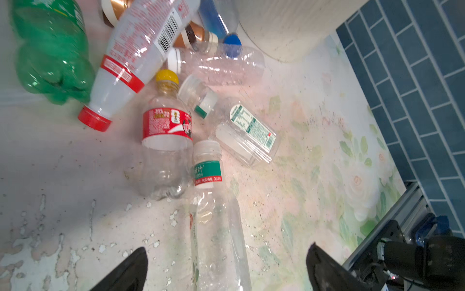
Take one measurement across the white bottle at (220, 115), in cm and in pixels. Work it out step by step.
Real size ≈ 16.2 cm
Edges: (181, 85), (273, 156)
Size in the image = sqrt((273 - 181)^2 + (156 - 85)^2) = 116 px
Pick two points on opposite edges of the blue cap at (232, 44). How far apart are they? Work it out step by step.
Real size ≈ 4.1 cm
Edges: (230, 34), (235, 57)
Size in the image = sqrt((235 - 230)^2 + (57 - 34)^2) = 24 px
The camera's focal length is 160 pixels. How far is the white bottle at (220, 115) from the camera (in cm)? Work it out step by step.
Distance = focal length * real size / size in the image = 160 * 16.2 / 116 = 22.3 cm
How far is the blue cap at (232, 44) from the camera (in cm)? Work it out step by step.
Distance = focal length * real size / size in the image = 160 * 4.1 / 24 = 27.3 cm
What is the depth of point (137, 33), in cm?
17.6
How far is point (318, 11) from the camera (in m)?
0.28
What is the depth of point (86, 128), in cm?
20.7
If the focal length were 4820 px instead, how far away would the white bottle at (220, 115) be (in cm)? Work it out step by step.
Distance = focal length * real size / size in the image = 4820 * 16.2 / 116 = 673.1 cm
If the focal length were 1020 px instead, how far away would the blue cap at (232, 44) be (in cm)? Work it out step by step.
Distance = focal length * real size / size in the image = 1020 * 4.1 / 24 = 174.2 cm
